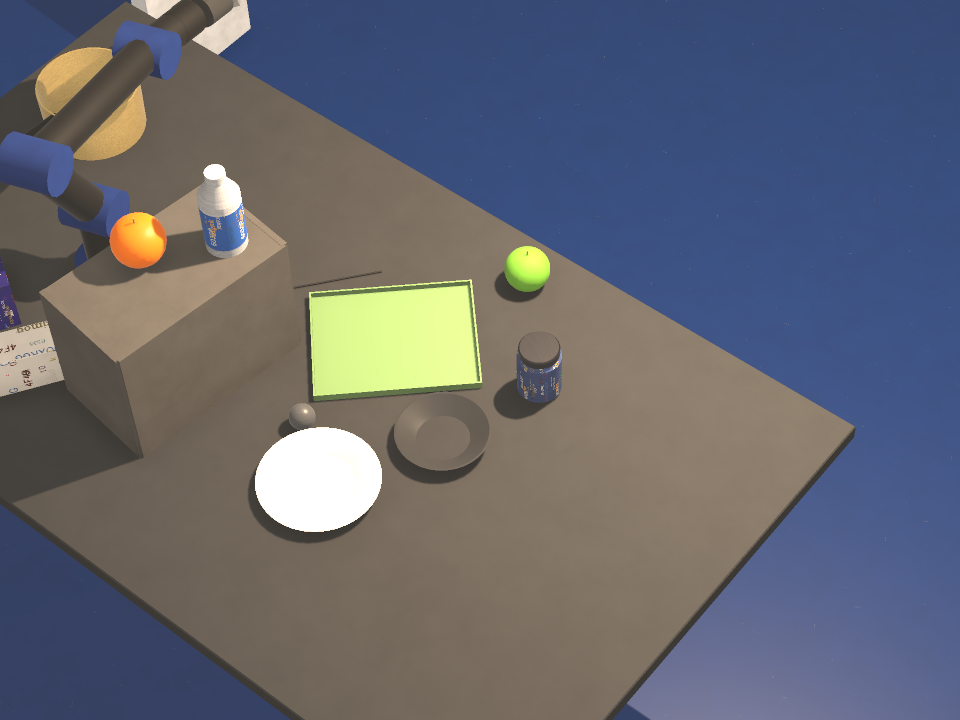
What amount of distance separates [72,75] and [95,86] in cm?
42.0

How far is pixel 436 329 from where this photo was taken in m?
3.260

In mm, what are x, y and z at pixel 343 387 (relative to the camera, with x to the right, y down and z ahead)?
(-205, 41, 3195)

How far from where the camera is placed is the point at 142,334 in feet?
9.771

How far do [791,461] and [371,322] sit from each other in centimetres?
67.6

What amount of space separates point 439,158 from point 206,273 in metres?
1.673

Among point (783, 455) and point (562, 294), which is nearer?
point (783, 455)

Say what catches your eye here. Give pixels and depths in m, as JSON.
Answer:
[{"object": "jar", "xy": [539, 367], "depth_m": 3.102}, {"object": "plate", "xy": [318, 479], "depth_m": 3.091}]

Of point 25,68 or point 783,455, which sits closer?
point 783,455

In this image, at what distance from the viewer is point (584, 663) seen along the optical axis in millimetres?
2897

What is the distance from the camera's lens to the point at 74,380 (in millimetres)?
3153

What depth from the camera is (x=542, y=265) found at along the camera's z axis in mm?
3265

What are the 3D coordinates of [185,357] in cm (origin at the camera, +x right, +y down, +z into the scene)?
(-42.3, -0.4, 305.6)

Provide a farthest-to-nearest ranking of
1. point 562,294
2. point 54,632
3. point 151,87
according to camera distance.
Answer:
point 54,632
point 151,87
point 562,294

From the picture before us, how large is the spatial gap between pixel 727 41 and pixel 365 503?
2166mm

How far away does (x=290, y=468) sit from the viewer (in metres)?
3.105

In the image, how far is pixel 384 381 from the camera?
3.200 m

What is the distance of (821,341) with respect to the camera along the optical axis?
431.8 cm
